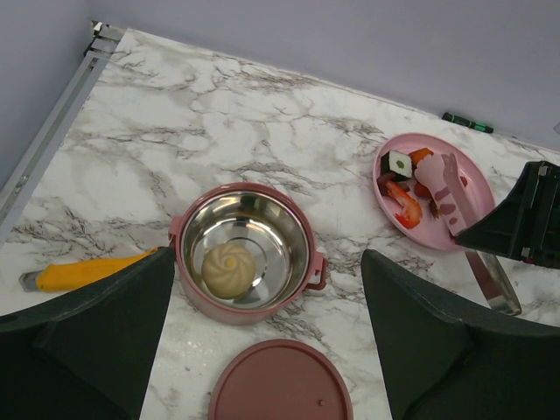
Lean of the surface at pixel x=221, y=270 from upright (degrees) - 68 degrees
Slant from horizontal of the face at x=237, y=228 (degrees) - 26 degrees
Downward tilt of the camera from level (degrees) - 60 degrees
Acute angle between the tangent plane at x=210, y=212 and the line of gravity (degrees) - 13 degrees
